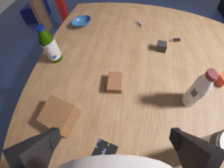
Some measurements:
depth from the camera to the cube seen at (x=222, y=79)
It's about 13.3 in away.

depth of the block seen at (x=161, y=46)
It's about 16.7 in away.

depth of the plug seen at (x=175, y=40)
It's about 18.5 in away.

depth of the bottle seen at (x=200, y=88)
It's about 10.2 in away.

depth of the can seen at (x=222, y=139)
It's about 6.5 in away.

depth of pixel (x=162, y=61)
It's about 16.9 in away.

